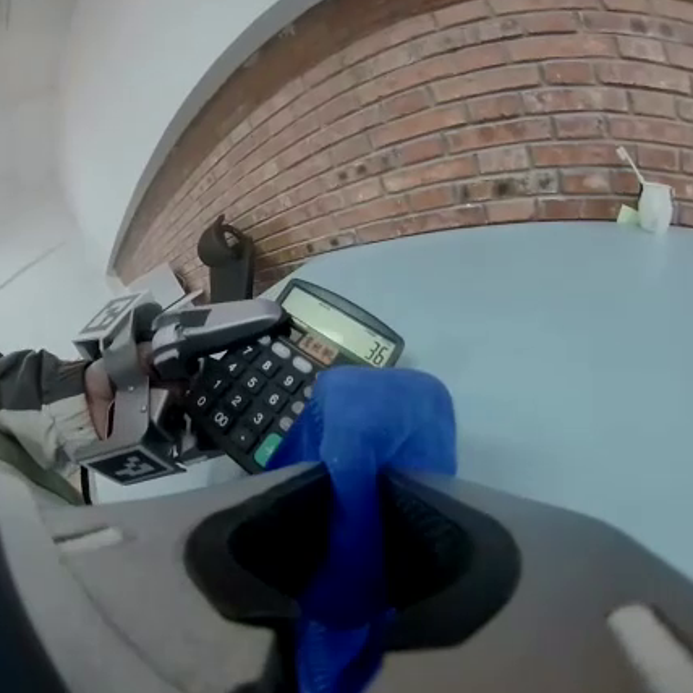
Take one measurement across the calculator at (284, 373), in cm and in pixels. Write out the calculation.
True span ≈ 15.4 cm
Opposite edges: (212, 441), (357, 307)
Span in pixels = √((357 − 212)² + (441 − 307)²) = 197 px
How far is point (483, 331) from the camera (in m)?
0.25
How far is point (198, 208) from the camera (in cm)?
96.0
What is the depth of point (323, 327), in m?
0.20
